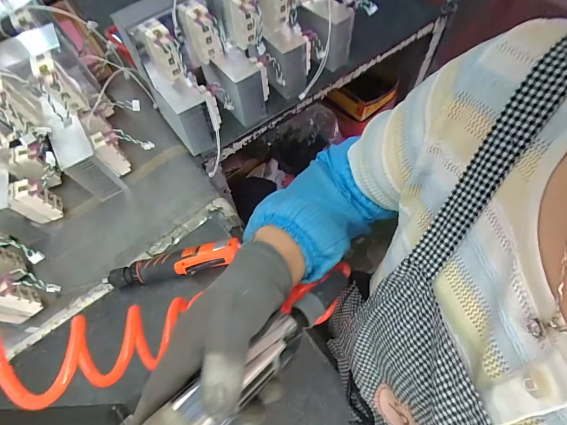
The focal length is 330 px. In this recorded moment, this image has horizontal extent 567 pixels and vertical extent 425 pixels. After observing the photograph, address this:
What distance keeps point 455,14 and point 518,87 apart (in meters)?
1.00

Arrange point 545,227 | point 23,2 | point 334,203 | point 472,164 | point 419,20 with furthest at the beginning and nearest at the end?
point 419,20
point 23,2
point 334,203
point 472,164
point 545,227

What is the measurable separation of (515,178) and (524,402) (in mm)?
127

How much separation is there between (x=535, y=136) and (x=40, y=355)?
0.73 m

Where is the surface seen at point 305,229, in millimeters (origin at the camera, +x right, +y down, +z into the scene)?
(22, 17, 325)

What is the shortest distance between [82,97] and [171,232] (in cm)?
30.3

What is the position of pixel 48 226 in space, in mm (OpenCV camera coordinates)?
(-482, 28, 679)

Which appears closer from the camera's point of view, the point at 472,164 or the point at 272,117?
the point at 472,164

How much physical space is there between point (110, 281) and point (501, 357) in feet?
1.90

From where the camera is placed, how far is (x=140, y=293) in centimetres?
59.7

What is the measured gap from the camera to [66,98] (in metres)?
0.58

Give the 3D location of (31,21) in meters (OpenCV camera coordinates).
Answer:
(-0.491, -0.371, 0.643)

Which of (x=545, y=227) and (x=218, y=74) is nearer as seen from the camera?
(x=545, y=227)

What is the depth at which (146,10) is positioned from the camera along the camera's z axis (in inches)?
30.19

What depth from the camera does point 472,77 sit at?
0.732ft

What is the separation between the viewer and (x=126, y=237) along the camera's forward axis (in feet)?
2.13

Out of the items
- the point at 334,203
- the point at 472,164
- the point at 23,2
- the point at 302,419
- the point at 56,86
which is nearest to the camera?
the point at 472,164

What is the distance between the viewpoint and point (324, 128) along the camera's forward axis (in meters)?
1.15

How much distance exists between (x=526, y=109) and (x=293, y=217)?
19.8 centimetres

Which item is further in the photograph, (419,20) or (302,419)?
(419,20)

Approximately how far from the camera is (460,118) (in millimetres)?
230

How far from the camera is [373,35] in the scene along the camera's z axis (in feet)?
2.77

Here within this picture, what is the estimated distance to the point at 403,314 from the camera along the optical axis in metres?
0.26
